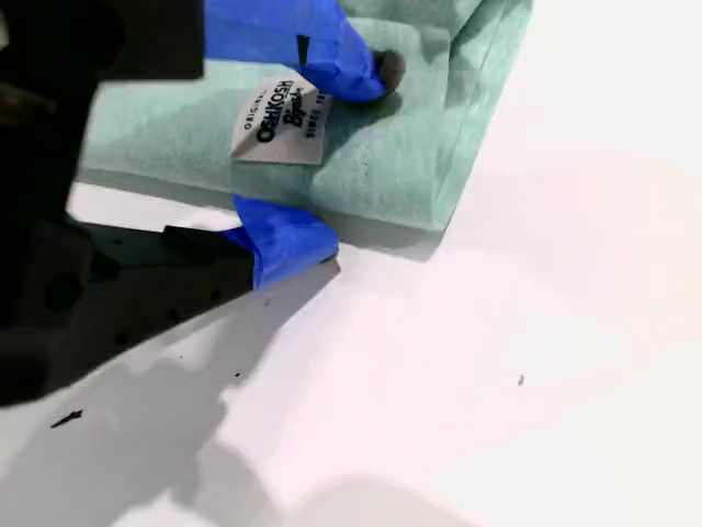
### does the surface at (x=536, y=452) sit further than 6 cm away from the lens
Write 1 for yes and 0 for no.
1

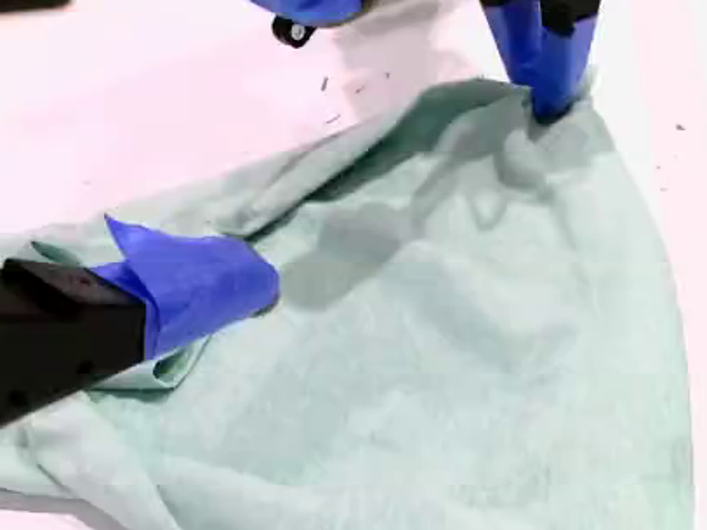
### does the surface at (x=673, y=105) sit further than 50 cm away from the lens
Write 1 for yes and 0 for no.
0

